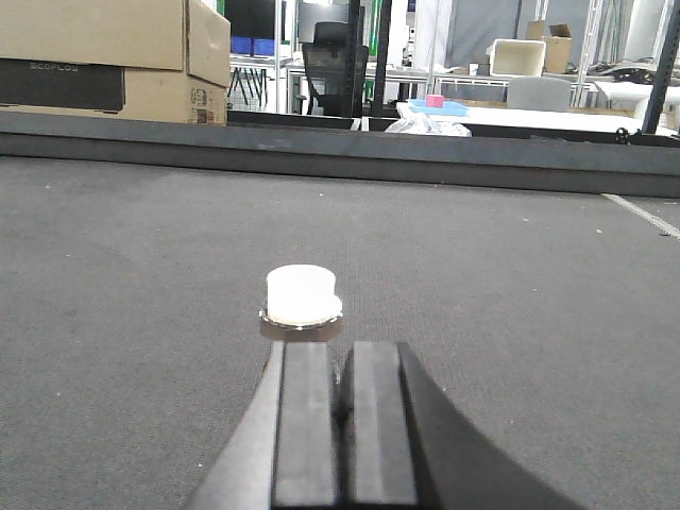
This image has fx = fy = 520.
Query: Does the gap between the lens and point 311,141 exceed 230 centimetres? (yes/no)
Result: No
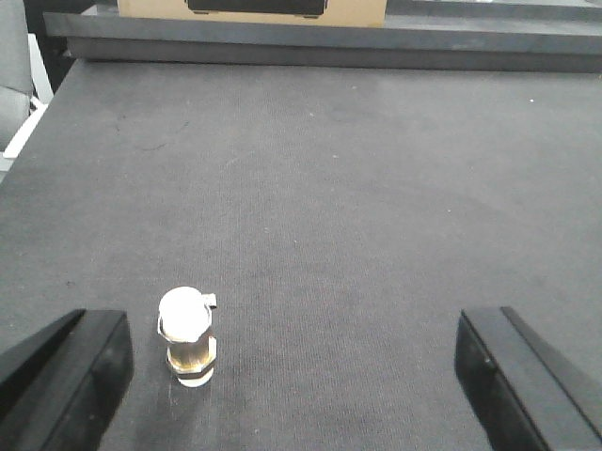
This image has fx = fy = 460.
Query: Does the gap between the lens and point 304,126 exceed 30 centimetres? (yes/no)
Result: Yes
